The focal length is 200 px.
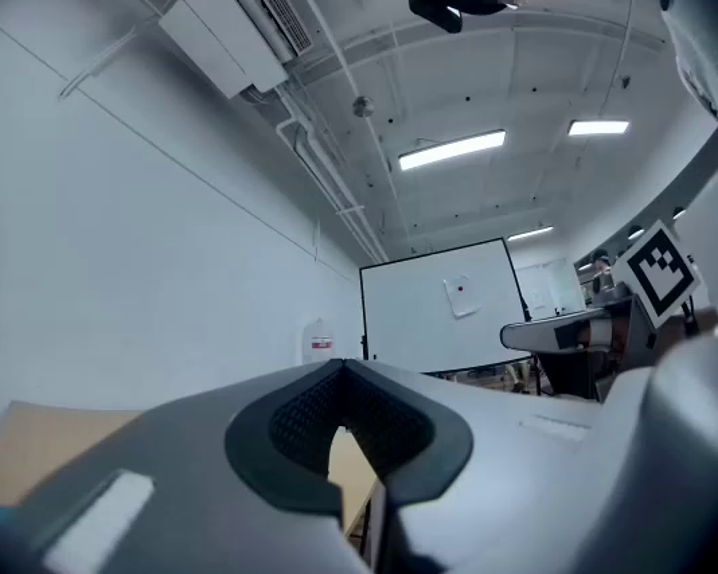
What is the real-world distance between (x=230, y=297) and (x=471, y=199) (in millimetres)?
4470

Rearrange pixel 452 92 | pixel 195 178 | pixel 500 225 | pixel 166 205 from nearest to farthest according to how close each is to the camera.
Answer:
pixel 166 205
pixel 195 178
pixel 452 92
pixel 500 225

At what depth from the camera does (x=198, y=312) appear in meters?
0.91

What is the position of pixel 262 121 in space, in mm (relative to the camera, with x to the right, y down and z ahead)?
(-915, -1608, 1463)

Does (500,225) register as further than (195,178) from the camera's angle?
Yes

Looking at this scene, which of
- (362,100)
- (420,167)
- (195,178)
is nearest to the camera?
(195,178)

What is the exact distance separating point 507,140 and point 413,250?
10.634ft

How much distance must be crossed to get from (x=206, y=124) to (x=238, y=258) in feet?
3.35

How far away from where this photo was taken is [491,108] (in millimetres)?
1759

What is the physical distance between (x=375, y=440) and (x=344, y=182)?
2265 mm

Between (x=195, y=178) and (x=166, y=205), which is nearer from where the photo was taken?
(x=166, y=205)

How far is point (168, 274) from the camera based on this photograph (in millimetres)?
758

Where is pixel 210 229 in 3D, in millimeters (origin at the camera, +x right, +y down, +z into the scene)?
(-905, -341, 1015)

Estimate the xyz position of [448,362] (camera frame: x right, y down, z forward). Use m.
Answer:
(0.586, 0.497, 1.265)

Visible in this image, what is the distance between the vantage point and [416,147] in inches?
93.04

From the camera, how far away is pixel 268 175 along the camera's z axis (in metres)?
1.59

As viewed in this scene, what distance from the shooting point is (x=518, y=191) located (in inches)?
138.06

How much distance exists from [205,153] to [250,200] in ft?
1.61

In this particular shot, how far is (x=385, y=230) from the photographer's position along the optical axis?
435.9cm

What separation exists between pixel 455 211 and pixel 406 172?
5.834 ft

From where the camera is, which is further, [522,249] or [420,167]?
[522,249]

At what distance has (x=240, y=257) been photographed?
1.23 metres

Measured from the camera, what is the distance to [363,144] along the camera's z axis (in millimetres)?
2187
